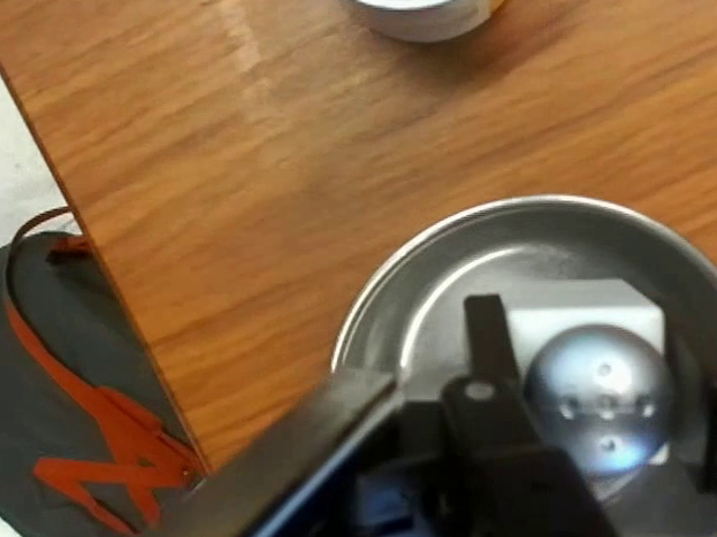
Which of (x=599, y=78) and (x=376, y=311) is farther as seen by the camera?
(x=599, y=78)

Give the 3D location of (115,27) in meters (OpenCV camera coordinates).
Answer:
(-0.077, -0.078, 0.280)

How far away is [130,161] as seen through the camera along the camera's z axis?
283mm

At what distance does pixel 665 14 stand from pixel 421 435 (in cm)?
18.8

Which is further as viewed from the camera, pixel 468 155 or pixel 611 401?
pixel 468 155

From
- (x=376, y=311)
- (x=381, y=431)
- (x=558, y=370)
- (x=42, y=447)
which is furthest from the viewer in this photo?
(x=42, y=447)

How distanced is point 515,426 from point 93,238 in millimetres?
207

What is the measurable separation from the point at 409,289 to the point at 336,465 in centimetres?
12.6

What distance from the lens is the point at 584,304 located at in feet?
0.525

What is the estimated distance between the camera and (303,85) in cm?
27.1

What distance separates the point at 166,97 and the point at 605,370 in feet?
0.629

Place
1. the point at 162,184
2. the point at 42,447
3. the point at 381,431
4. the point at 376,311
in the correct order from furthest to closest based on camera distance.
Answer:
the point at 42,447, the point at 162,184, the point at 376,311, the point at 381,431

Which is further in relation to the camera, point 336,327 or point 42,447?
point 42,447

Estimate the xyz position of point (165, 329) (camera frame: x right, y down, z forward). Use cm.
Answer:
(-6.3, 2.0, 28.7)

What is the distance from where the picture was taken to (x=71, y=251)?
3.152 feet

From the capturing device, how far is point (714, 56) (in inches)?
9.80

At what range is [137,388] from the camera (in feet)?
3.062

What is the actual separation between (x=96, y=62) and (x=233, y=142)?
0.168ft

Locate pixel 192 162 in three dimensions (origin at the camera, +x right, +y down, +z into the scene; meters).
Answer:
(-0.053, -0.034, 0.280)

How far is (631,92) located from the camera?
0.254m

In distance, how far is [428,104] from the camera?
0.265 metres

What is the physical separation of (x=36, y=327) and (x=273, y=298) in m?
0.746

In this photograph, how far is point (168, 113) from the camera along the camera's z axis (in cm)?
28.0
